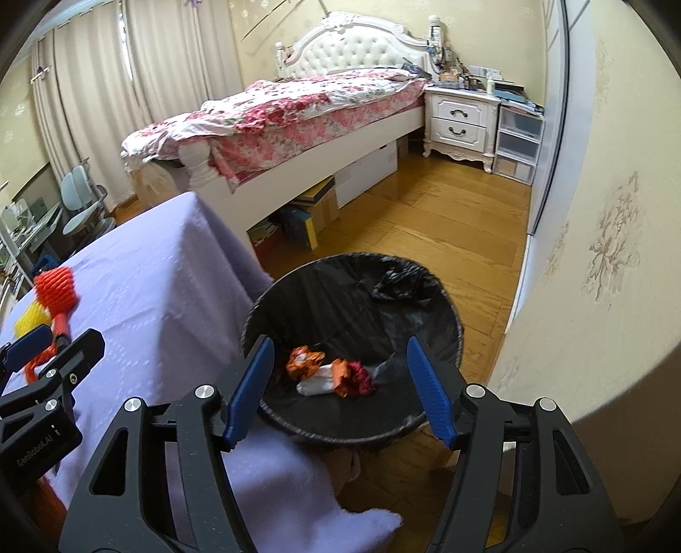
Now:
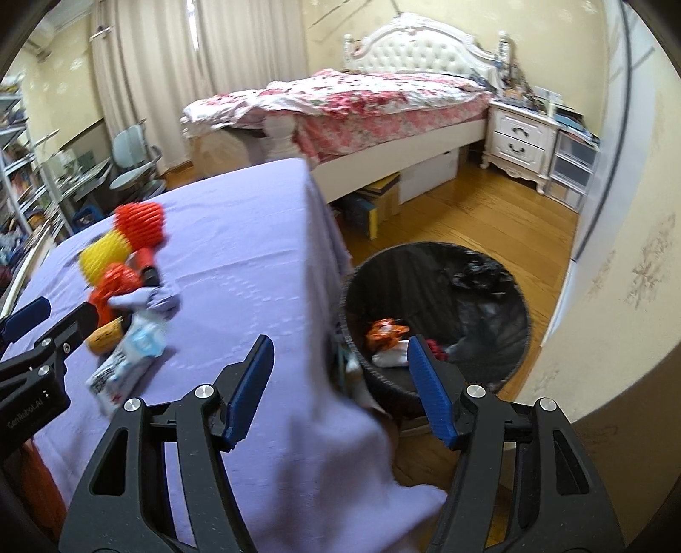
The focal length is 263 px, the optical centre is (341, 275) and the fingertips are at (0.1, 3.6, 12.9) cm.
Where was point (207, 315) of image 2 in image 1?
[95, 379]
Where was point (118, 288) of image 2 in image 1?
[39, 357]
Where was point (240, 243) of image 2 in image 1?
[121, 303]
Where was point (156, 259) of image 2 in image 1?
[69, 324]
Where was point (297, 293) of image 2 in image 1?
[148, 356]
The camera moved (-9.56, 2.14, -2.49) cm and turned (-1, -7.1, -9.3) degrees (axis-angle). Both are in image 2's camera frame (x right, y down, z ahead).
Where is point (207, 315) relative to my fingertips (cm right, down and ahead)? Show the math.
Same point in image 1: (95, 379)
Lens distortion: too large to triangulate
Estimated depth ≈ 18.3 cm
Right of the camera ≈ -10.3 cm
Down from the camera ≈ 3.1 cm
From the fingertips = (right, down, depth) - fingertips = (-10.3, 3.1, 18.3) - (0.1, 3.6, 12.9) = (-10.4, -0.5, 5.4) cm
Would the fingertips close on that exact spot? no
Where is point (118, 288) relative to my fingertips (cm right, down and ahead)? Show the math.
Same point in image 1: (39, 357)
Lens distortion: too large to triangulate
Estimated depth ≈ 17.6 cm
Right of the camera ≈ -20.4 cm
Down from the camera ≈ 1.2 cm
From the fingertips = (right, down, depth) - fingertips = (-20.4, 1.2, 17.6) - (0.1, 3.6, 12.9) = (-20.5, -2.4, 4.7) cm
Would the fingertips close on that exact spot? no
